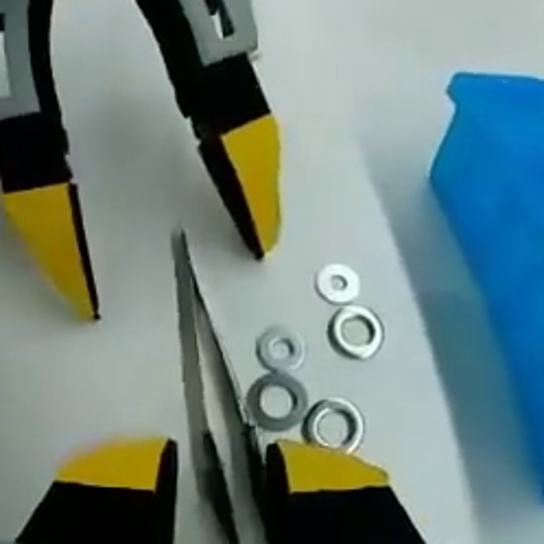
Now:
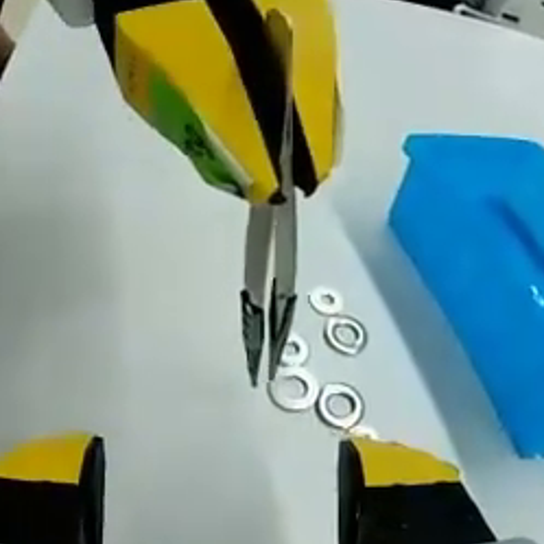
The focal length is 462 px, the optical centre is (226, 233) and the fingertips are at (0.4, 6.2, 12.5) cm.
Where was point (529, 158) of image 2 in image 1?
out of view
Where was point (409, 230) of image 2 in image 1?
[452, 192]
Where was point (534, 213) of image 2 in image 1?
out of view
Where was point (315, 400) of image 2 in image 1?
[304, 418]
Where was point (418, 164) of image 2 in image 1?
[465, 112]
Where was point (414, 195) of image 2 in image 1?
[459, 149]
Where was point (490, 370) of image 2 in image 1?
[530, 384]
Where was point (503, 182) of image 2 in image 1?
out of view
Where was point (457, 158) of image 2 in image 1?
[514, 106]
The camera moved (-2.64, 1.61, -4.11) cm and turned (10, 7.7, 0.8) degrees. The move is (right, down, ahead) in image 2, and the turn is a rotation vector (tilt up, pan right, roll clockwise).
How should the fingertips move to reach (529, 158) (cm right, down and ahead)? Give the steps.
Match in image 1: out of view, so can't triangulate
Depth by eye ~ 24.9 cm
Right of the camera ~ 19.6 cm
Down from the camera ~ -4.8 cm
Offset = (right, down, depth) - fingertips = (19.6, -4.8, 24.9) - (0.4, 6.2, 12.5) = (19.2, -11.0, 12.4) cm
Between the fingers? no
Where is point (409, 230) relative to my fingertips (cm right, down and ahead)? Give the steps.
Match in image 1: (452, 192)
Lens distortion: significant, but it mostly cancels in the depth
With the camera's turn undone = (452, 192) rotated by (-10, -7.7, -0.8) degrees = (379, 270)
Parallax in y = 270 - 230 = 40 px
Pixels from centre = 270 - 233 = 37 px
Depth = (focal length * move down - pixels from centre * move ahead) / parallax = (462 * 1.61 - 37 * (-4.11)) / 40 = (743.82 - (-152.07)) / 40 = 895.89 / 40 = 22.4 cm
Right of the camera ~ 9.4 cm
Down from the camera ~ -0.1 cm
Offset = (right, down, depth) - fingertips = (9.4, -0.1, 22.4) - (0.4, 6.2, 12.5) = (9.0, -6.3, 9.9) cm
Between the fingers? no
